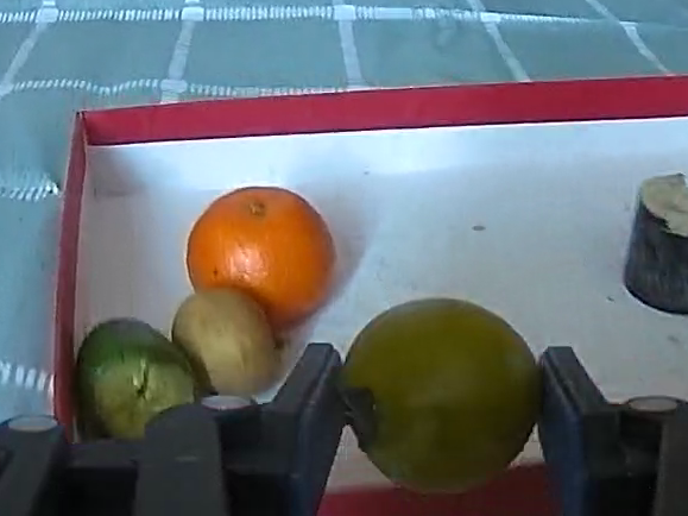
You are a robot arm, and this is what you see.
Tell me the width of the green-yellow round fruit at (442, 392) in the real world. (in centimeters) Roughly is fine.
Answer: 3
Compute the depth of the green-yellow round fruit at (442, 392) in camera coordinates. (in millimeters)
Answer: 132
